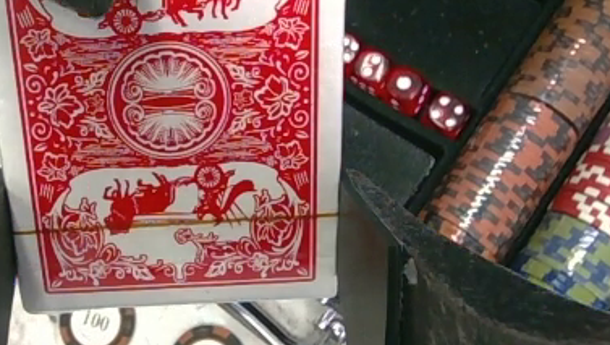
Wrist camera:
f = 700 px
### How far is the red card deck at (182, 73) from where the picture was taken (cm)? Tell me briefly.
12.3 cm from the camera.

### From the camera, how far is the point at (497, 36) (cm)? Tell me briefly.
37.0 cm, roughly.

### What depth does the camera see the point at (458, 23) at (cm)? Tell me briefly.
It's about 37.2 cm away.

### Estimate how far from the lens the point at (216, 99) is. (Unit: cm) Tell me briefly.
Looks like 12.6 cm.

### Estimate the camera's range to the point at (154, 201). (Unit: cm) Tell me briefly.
The point at (154, 201) sits about 13.3 cm away.

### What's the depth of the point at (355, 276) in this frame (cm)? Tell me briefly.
The depth is 12.5 cm.

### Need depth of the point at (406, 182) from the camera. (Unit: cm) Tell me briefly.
35.9 cm.

